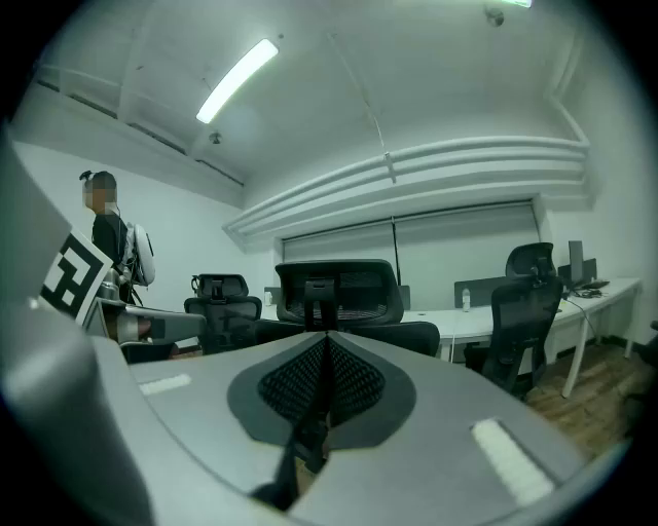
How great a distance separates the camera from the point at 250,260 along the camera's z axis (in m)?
2.60

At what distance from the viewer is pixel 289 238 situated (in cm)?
245.3

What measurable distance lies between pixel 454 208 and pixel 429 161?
633 millimetres

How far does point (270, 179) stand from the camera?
96.36 inches

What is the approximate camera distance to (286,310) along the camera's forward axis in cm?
40.6

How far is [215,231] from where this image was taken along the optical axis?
7.331ft

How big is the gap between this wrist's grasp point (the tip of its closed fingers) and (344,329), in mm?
244

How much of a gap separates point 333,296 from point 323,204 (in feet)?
5.48

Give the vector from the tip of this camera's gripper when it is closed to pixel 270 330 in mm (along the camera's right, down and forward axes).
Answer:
(-152, 140, 280)

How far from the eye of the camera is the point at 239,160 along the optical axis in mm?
2311

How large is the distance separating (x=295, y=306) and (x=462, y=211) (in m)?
1.83

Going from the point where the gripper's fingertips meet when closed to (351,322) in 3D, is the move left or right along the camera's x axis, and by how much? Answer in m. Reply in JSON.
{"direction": "right", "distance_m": 0.056}

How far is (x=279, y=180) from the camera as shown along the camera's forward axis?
7.658 ft

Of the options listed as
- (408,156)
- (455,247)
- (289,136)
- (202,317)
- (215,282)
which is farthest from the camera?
(289,136)

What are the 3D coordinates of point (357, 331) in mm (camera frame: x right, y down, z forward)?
(60, 157, 319)

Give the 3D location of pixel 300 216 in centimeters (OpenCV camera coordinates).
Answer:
(-39.0, -58.5, 204.0)

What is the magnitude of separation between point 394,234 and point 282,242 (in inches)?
67.89

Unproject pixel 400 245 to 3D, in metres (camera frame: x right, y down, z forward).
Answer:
(0.782, -0.160, 1.626)

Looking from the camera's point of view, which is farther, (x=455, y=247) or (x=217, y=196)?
(x=217, y=196)

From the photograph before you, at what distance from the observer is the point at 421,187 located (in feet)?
4.37

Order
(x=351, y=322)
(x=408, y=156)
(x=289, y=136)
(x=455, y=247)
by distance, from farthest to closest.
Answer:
(x=289, y=136)
(x=455, y=247)
(x=408, y=156)
(x=351, y=322)

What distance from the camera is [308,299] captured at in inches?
11.48

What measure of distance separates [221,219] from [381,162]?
261.0cm

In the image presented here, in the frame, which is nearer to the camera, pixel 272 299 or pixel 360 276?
pixel 360 276

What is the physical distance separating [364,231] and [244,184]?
274.2 centimetres

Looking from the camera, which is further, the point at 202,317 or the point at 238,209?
the point at 238,209

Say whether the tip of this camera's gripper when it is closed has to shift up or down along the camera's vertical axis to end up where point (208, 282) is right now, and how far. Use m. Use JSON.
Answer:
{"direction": "down", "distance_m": 0.088}
